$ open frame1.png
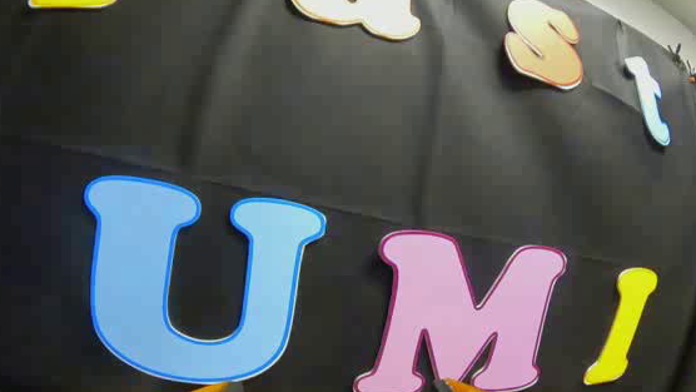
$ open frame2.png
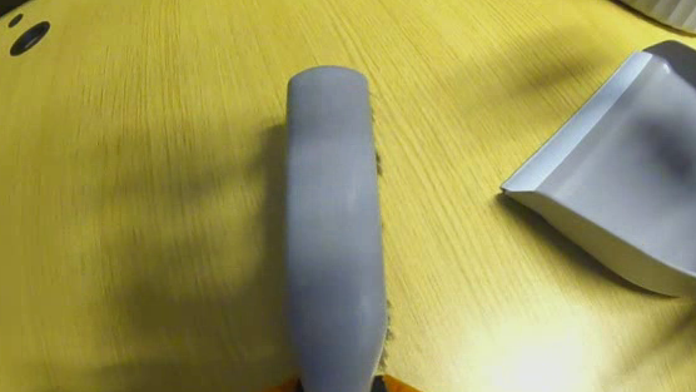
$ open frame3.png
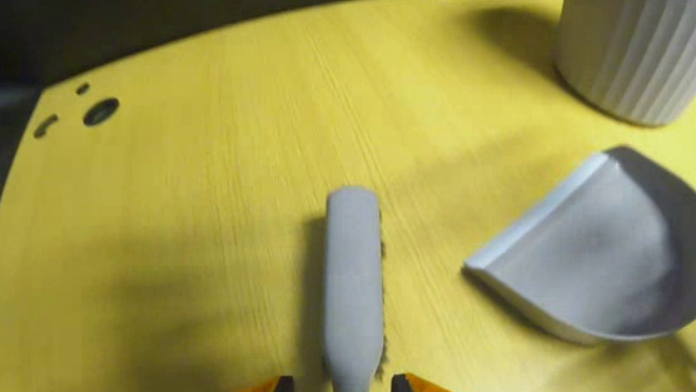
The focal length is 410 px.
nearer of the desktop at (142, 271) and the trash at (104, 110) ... The desktop.
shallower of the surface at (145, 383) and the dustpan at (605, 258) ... The surface at (145, 383).
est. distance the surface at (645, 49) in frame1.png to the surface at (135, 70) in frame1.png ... 104 cm.
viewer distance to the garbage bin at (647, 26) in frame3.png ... 26 cm.
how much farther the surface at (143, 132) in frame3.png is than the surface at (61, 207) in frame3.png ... 6 cm.
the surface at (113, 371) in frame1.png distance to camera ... 46 cm.
